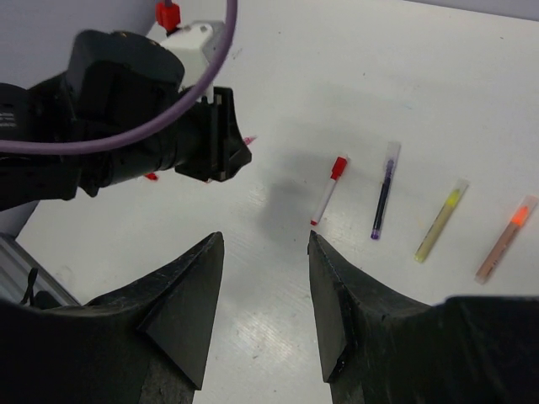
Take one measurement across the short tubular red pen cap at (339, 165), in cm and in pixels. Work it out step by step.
Actual span ≈ 3.4 cm
Opposite edges: (334, 179), (343, 157)
Span in the image = √((343 - 334)² + (179 - 157)²) = 24 px
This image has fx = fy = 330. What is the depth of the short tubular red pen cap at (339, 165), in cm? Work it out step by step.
Depth = focal length · actual span / span in the image = 330 · 3.4 / 24 = 46.8 cm
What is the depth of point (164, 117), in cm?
23.7
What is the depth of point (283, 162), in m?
0.52
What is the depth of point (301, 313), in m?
0.44
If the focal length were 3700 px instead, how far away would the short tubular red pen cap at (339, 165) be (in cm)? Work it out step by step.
Depth = focal length · actual span / span in the image = 3700 · 3.4 / 24 = 524.2 cm
